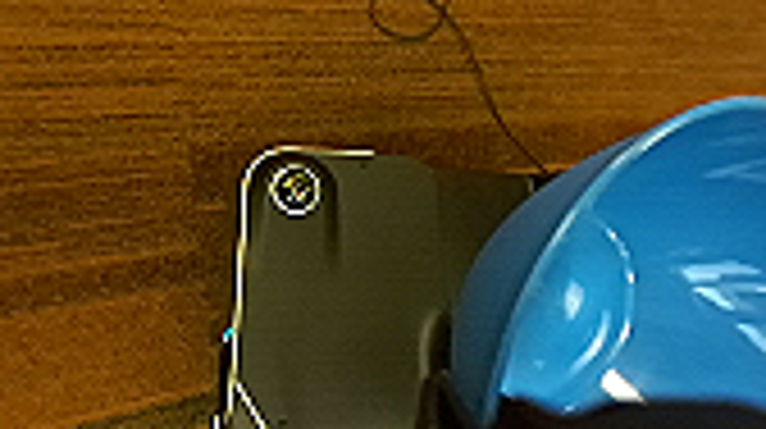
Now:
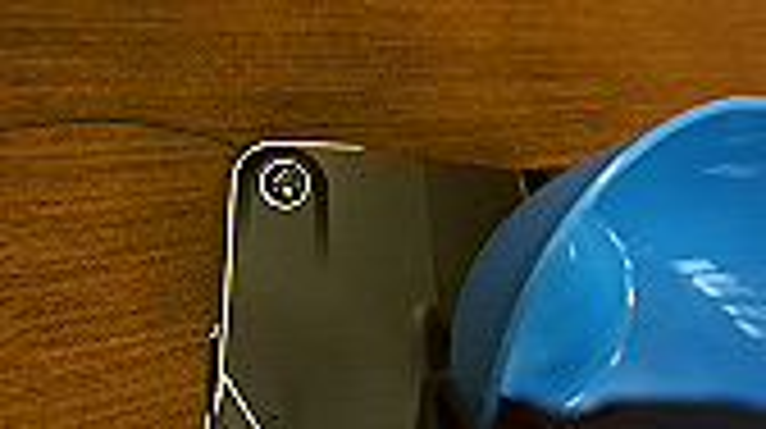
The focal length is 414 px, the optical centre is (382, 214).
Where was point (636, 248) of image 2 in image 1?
moved
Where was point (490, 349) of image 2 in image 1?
on the gripper
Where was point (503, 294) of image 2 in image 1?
on the gripper
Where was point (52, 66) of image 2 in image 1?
out of view
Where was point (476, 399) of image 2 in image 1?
on the gripper
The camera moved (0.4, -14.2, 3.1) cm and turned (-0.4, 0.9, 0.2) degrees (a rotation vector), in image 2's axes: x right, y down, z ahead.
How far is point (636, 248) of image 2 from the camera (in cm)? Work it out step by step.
Same point in image 1: it moved, so can't triangulate
Depth ≈ 17.4 cm
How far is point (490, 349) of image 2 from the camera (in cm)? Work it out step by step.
Same point in image 1: it moves with the camera, so can't triangulate
Depth ≈ 11.9 cm
